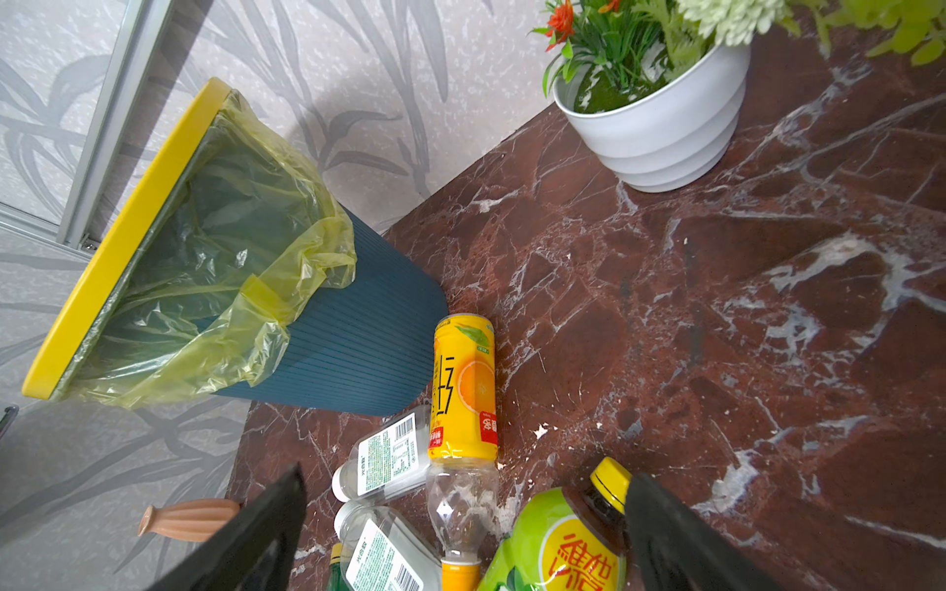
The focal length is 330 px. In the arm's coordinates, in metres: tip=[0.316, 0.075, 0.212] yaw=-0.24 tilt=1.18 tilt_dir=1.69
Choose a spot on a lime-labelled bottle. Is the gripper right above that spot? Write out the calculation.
Lime-labelled bottle: at (563, 548)
Spot straight below the gripper: (652, 512)
Error right in the picture ≈ -0.038 m
Error up in the picture ≈ -0.018 m
Picture right, in the arm's axes = (cos(yaw), sin(yaw)) = (cos(-0.24), sin(-0.24)) = (0.971, -0.238)
Picture up, in the arm's axes = (-sin(yaw), cos(yaw)) = (0.238, 0.971)
Move = error right * picture right + error up * picture up = -0.038 * (0.971, -0.238) + (-0.018) * (0.238, 0.971) = (-0.041, -0.008) m
Goal = tip + move = (0.316, 0.075) + (-0.041, -0.008) = (0.275, 0.067) m
Length of the move = sqrt((-0.041)^2 + (-0.008)^2) = 0.042 m
Lined up (within 0.02 m)? 0.042 >= 0.02, so no
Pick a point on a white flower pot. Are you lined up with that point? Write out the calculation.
White flower pot: at (658, 140)
Spot straight below the gripper: (652, 512)
Error right in the picture ≈ 0.088 m
Error up in the picture ≈ 0.213 m
Picture right, in the arm's axes = (cos(yaw), sin(yaw)) = (cos(-0.24), sin(-0.24)) = (0.971, -0.238)
Picture up, in the arm's axes = (-sin(yaw), cos(yaw)) = (0.238, 0.971)
Move = error right * picture right + error up * picture up = 0.088 * (0.971, -0.238) + 0.213 * (0.238, 0.971) = (0.136, 0.186) m
Goal = tip + move = (0.316, 0.075) + (0.136, 0.186) = (0.452, 0.261) m
Length of the move = sqrt(0.136^2 + 0.186^2) = 0.230 m
Lined up (within 0.02 m)? 0.230 >= 0.02, so no
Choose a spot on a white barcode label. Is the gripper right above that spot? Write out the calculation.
White barcode label: at (389, 458)
Spot straight below the gripper: (652, 512)
Error right in the picture ≈ -0.231 m
Error up in the picture ≈ 0.051 m
Picture right, in the arm's axes = (cos(yaw), sin(yaw)) = (cos(-0.24), sin(-0.24)) = (0.971, -0.238)
Picture up, in the arm's axes = (-sin(yaw), cos(yaw)) = (0.238, 0.971)
Move = error right * picture right + error up * picture up = -0.231 * (0.971, -0.238) + 0.051 * (0.238, 0.971) = (-0.212, 0.104) m
Goal = tip + move = (0.316, 0.075) + (-0.212, 0.104) = (0.104, 0.179) m
Length of the move = sqrt((-0.212)^2 + 0.104^2) = 0.236 m
Lined up (within 0.02 m)? 0.236 >= 0.02, so no
